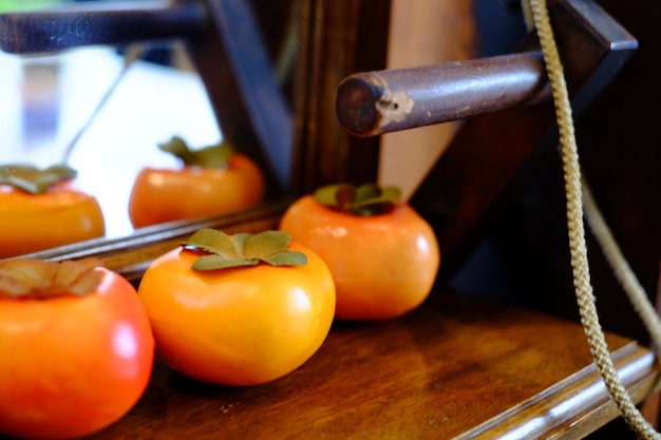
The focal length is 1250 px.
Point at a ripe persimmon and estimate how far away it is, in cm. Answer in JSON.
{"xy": [366, 248], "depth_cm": 54.9}
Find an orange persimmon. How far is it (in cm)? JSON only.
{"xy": [238, 305], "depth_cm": 47.4}
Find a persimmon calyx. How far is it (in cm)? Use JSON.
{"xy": [242, 249], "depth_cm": 50.2}
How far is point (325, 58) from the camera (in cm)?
64.6
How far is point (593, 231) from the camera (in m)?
0.60
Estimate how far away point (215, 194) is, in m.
0.61
